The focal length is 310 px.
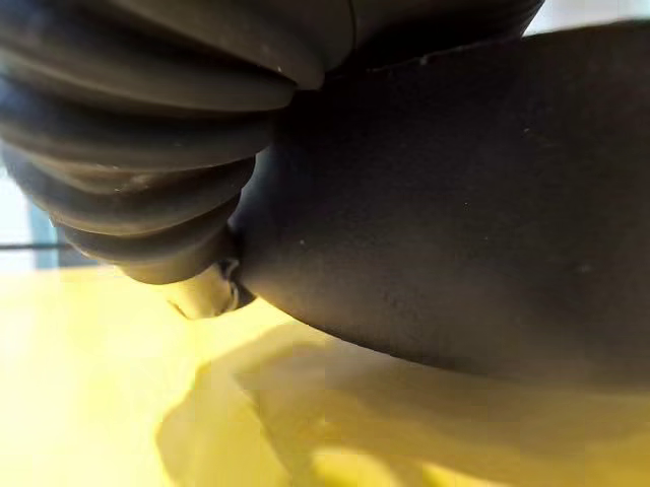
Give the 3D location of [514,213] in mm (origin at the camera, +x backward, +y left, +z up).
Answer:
(-61, -39, 8)

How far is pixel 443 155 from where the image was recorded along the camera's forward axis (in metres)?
0.064

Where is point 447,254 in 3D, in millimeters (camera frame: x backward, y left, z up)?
(-69, -29, 0)

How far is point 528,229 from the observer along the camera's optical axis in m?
0.061

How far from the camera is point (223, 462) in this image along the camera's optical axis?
95 mm

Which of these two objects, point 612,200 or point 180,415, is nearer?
point 612,200

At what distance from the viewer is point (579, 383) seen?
67 millimetres

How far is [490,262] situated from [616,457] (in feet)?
0.258

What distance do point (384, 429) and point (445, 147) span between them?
9.3 cm

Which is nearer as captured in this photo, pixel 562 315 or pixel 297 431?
pixel 562 315

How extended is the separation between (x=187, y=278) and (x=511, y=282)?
0.251 feet

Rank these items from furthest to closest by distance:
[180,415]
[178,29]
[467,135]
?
[180,415]
[467,135]
[178,29]

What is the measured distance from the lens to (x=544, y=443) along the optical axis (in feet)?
0.311

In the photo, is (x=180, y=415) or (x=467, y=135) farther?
(x=180, y=415)

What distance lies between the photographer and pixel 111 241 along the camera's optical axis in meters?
0.067

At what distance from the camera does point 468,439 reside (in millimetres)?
100

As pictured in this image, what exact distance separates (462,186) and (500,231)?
0.012m

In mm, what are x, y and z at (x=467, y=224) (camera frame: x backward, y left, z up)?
(-65, -32, 7)

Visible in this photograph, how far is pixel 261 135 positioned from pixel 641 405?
0.145 metres

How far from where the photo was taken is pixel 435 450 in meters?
0.097

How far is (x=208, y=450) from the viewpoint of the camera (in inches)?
3.66

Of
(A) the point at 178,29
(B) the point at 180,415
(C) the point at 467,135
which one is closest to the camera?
(A) the point at 178,29
